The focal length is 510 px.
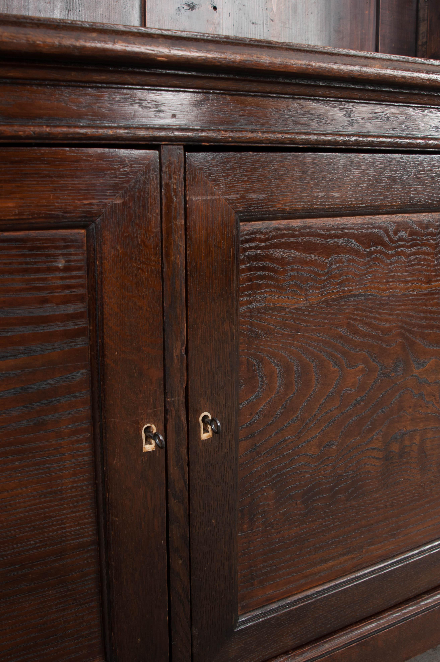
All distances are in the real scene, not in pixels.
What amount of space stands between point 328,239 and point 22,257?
0.35 meters

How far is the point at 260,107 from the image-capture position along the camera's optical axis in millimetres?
544

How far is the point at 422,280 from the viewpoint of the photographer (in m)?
0.71

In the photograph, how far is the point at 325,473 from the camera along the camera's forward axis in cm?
68

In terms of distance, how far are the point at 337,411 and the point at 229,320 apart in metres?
0.21

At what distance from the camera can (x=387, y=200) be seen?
2.13 ft

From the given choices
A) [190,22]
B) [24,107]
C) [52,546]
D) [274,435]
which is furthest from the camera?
[190,22]

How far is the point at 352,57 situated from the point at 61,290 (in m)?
0.41

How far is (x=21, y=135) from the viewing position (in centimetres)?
45

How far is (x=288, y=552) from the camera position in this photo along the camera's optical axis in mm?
670

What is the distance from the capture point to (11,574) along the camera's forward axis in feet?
1.69

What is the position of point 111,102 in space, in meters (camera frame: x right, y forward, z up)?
(-0.10, 0.48, 0.21)

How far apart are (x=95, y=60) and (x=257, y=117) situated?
7.0 inches

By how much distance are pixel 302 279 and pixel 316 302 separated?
0.12 ft

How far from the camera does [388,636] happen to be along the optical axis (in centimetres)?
76

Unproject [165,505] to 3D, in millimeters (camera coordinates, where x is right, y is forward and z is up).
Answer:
(-62, 576, -197)

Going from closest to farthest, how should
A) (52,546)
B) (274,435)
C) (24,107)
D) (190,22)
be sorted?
1. (24,107)
2. (52,546)
3. (274,435)
4. (190,22)

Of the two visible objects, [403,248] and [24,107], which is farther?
[403,248]

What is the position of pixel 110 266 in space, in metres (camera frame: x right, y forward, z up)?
(-0.11, 0.51, 0.06)

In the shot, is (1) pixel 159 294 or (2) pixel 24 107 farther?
(1) pixel 159 294

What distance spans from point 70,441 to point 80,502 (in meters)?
0.07

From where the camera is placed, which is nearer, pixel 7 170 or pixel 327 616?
pixel 7 170

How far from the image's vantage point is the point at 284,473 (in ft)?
2.13
